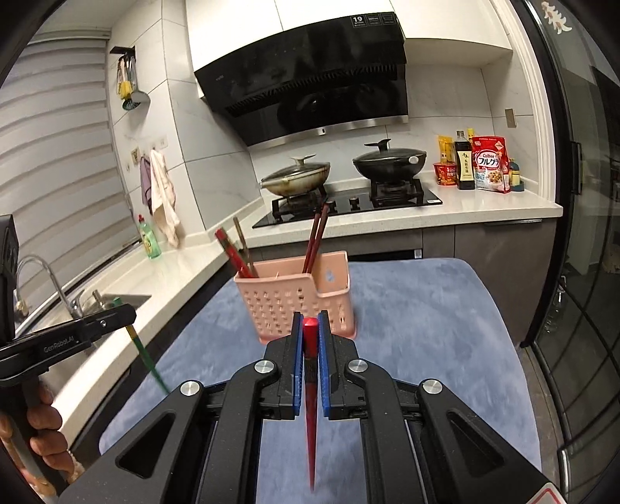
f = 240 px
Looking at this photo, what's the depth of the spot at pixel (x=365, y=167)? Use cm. about 89.5 centimeters
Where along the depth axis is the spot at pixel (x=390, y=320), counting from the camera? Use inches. about 16.8 inches
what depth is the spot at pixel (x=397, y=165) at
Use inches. about 31.8 inches
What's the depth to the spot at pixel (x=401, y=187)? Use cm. about 94.0 centimeters
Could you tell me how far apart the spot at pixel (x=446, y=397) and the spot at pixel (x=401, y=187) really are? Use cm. about 101.3 centimeters
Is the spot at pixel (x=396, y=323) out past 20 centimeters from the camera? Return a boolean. true
